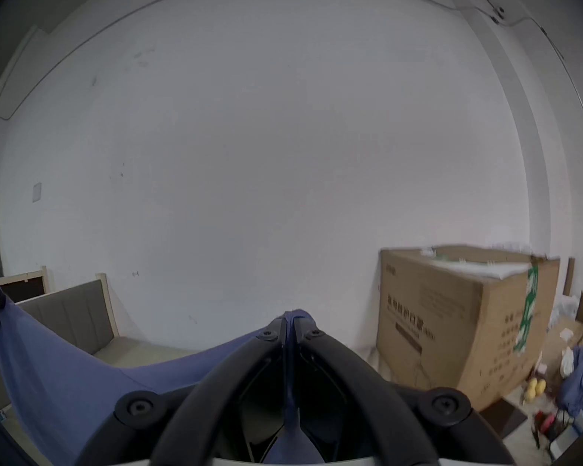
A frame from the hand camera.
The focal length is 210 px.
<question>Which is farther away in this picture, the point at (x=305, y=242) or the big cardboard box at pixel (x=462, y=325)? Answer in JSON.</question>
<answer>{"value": "point at (x=305, y=242)"}</answer>
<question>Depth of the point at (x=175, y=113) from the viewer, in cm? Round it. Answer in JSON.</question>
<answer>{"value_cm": 90}</answer>
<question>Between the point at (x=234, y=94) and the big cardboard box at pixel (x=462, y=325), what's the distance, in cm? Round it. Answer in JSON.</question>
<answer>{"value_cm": 127}</answer>
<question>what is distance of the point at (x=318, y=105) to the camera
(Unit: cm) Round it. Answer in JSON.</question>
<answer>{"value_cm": 90}</answer>
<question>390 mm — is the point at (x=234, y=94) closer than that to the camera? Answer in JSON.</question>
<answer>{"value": false}</answer>
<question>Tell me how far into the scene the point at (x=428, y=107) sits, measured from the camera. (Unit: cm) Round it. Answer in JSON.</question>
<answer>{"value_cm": 88}</answer>
